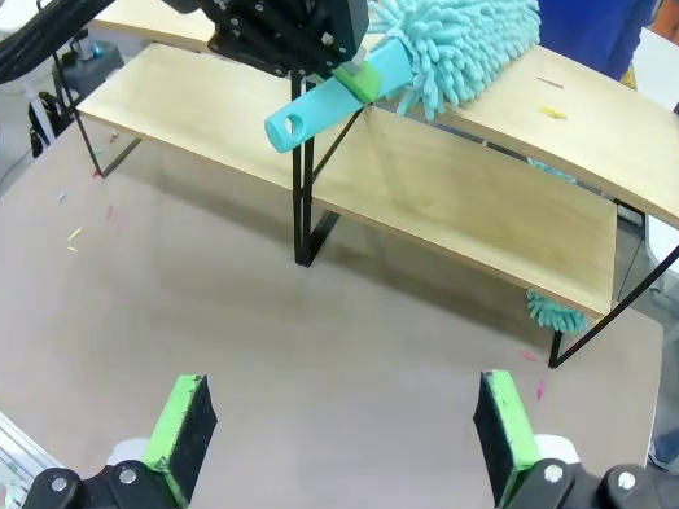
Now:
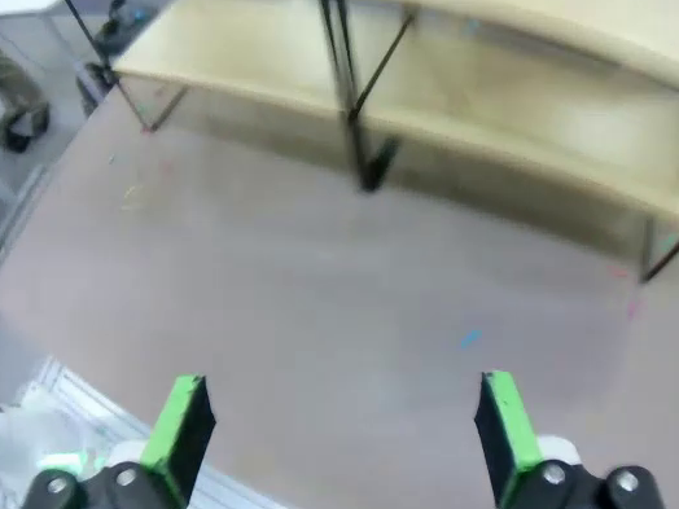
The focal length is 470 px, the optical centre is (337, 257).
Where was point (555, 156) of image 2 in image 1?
[483, 250]
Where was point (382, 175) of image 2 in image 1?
[318, 249]
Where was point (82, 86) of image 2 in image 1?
[33, 113]
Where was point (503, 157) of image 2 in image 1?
[435, 247]
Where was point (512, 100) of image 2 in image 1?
[449, 195]
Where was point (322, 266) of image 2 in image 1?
[253, 331]
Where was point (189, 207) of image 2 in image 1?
[131, 258]
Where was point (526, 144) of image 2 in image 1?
[458, 237]
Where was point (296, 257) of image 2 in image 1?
[229, 319]
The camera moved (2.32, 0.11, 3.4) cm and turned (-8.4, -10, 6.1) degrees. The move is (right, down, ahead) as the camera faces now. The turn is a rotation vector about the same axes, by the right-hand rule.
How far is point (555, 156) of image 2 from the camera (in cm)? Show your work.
Same point in image 1: (483, 250)
Lens distortion: too large to triangulate
Estimated depth ≈ 45.4 cm
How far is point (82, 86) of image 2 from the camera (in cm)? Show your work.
Same point in image 1: (33, 113)
Lens distortion: too large to triangulate
Estimated depth ≈ 178.1 cm
